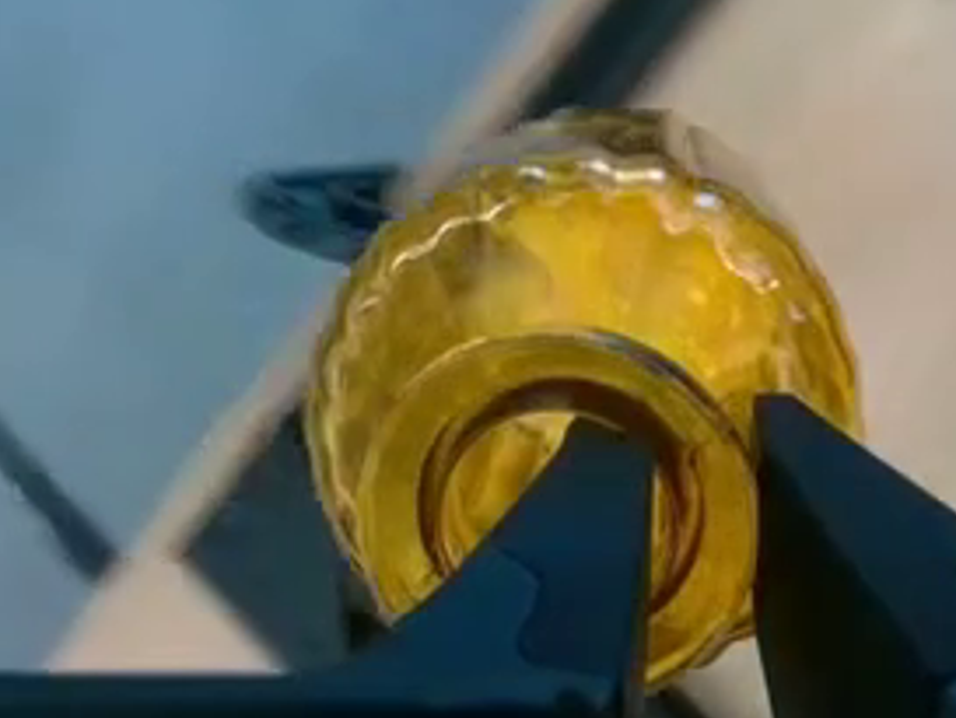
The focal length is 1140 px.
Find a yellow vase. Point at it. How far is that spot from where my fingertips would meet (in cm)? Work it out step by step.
Where the fingertips would meet: at (689, 444), depth ≈ 11.0 cm
Yellow vase: at (593, 285), depth ≈ 10.3 cm
Forward = object depth - fingertip depth = 10.3 - 11.0 = -0.7 cm
Right of the fingertips ≈ -0.9 cm
Down from the fingertips ≈ -1.6 cm
Distance = √(forward² + right² + down²) = √((-0.7)² + (-0.9)² + (-1.6)²) = 2.0 cm
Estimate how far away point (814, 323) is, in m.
0.11
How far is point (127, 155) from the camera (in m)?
1.27
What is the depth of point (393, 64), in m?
1.15
